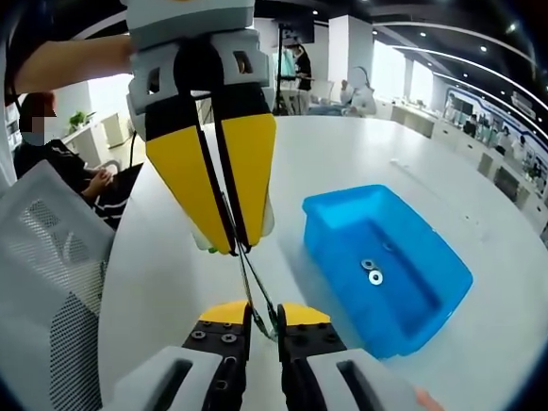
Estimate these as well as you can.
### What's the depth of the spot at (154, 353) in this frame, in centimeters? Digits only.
11

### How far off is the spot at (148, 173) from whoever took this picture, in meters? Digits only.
0.35

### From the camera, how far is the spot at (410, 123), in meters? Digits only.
2.35

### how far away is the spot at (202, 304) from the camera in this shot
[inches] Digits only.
6

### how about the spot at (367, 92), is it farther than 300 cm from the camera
no

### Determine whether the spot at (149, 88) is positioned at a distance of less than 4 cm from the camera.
no

